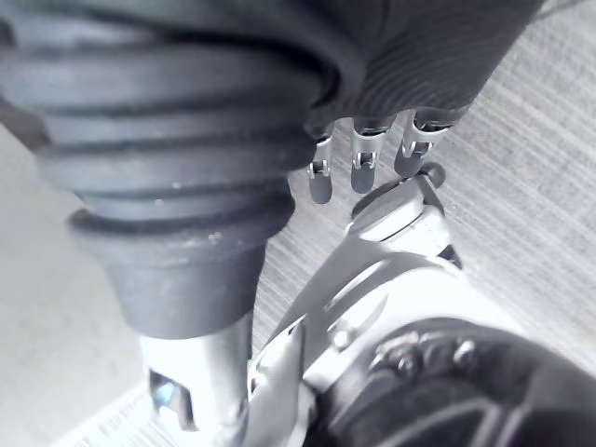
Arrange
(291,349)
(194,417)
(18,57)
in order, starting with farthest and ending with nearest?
(291,349), (194,417), (18,57)

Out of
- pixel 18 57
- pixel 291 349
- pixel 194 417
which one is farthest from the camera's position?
pixel 291 349

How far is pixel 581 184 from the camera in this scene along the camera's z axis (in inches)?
20.54

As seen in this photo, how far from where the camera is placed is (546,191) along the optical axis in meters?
0.539

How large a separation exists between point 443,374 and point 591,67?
2.273 ft

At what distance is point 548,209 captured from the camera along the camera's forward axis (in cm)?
54.5

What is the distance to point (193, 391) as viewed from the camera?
2.99 inches

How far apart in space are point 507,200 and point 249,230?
0.668 meters

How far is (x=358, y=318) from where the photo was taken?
0.407 feet

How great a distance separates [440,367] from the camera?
96 millimetres

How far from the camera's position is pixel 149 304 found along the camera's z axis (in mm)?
61

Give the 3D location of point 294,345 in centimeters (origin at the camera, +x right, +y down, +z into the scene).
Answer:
(0.2, 4.6, 11.7)

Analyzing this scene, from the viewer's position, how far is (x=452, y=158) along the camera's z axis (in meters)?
0.565

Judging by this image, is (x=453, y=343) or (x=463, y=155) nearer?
(x=453, y=343)

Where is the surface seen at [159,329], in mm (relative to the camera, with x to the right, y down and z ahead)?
(-30, 21, 64)

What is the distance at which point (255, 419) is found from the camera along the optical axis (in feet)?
0.316

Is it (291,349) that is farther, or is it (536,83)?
(536,83)

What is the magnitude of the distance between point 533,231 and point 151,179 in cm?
71.7

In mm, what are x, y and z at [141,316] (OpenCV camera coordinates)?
(-34, 18, 64)

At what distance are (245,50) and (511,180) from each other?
66.8 cm

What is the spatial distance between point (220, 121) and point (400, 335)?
10.1 centimetres

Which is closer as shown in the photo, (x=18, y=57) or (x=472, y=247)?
(x=18, y=57)

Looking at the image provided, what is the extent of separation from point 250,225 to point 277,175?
12 millimetres
